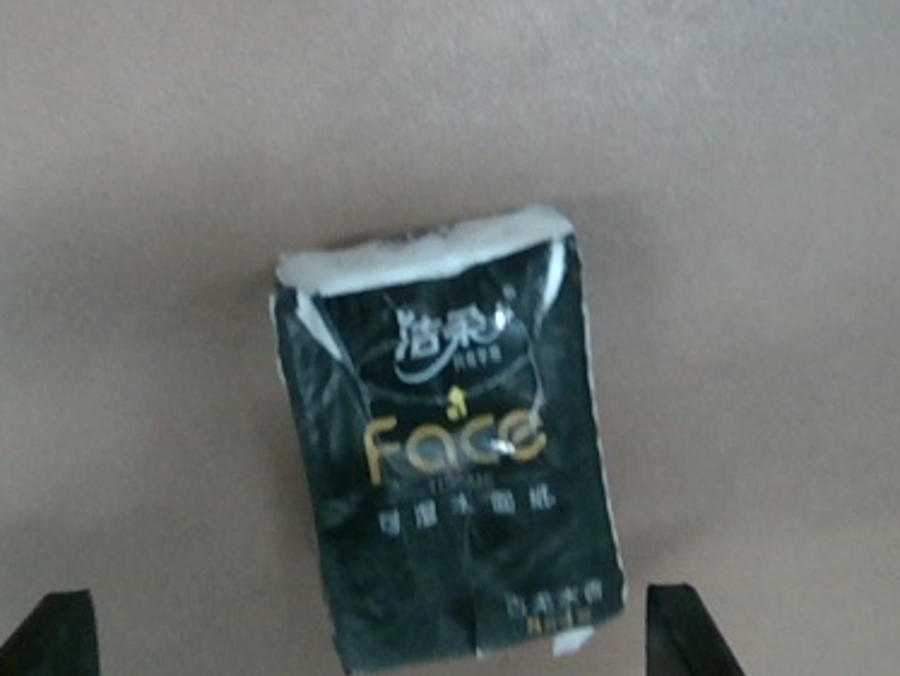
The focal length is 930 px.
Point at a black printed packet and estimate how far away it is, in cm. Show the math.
Position in the image: (431, 347)
Opposite edges: (419, 237), (477, 652)
Size in the image = sqrt((477 - 419)^2 + (652 - 237)^2) = 419 px
Physical size: about 7.3 cm
Distance = focal length * physical size / size in the image = 930 * 7.3 / 419 = 16.2 cm
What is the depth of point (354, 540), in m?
0.157
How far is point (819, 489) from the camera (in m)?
0.187
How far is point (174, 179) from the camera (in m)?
0.177
